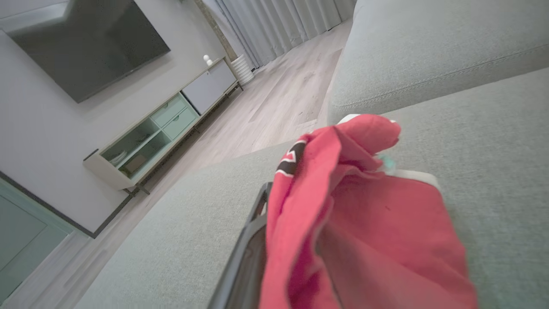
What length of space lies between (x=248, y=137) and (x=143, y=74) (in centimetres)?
154.0

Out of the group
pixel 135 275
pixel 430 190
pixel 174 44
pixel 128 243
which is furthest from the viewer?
pixel 174 44

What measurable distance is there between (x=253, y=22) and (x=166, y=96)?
1.938 m

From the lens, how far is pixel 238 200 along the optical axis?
12.04 inches

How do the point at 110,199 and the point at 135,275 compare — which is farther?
the point at 110,199

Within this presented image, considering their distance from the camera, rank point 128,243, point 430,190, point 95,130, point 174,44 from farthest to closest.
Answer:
point 174,44 > point 95,130 > point 128,243 > point 430,190

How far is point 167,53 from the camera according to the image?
2.341m

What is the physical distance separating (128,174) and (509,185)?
2247mm

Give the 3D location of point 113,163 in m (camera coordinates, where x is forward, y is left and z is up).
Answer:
(1.681, 1.311, 0.068)

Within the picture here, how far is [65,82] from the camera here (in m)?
1.616

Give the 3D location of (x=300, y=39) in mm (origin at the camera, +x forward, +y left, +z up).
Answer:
(3210, -382, 2036)

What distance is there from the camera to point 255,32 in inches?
130.75

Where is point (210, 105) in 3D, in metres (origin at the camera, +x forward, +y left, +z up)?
(2.406, 0.733, 0.761)

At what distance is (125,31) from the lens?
2.014m

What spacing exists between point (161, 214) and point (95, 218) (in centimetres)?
180.5

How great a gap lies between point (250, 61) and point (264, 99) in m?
2.054

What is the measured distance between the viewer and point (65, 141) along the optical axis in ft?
5.309

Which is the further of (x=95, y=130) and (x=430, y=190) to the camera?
(x=95, y=130)

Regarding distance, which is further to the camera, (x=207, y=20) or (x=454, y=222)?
(x=207, y=20)

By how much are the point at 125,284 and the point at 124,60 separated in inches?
95.21

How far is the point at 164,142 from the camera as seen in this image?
2.029 metres

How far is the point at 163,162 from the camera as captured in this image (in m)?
2.253

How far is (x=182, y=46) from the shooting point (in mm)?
2599
